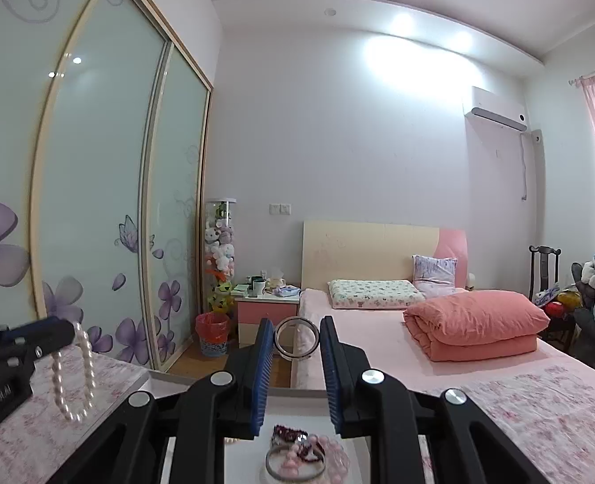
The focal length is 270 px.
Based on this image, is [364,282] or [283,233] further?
[283,233]

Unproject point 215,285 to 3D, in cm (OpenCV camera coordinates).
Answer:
(-65.4, 34.1, 209.0)

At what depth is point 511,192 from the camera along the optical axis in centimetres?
213.9

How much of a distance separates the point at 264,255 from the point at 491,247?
7.035 ft

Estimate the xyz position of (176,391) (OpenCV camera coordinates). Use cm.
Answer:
(-18.4, 22.4, 34.0)

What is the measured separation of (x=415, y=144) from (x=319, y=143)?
86.0 cm

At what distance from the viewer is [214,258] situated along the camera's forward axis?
6.693 feet

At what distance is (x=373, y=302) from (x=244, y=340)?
0.969 m

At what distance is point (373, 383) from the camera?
71mm

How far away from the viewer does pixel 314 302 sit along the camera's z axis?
1841 millimetres

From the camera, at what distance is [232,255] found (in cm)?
212.1

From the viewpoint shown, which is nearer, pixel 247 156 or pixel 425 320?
pixel 425 320

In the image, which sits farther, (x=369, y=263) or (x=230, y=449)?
(x=369, y=263)

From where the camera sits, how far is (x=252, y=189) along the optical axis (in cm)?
220.9

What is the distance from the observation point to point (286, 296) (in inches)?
76.53

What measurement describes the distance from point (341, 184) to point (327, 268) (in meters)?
0.689

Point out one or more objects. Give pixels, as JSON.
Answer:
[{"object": "pink floral cloth", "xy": [542, 421]}]

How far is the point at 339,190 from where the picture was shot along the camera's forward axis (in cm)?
219.0
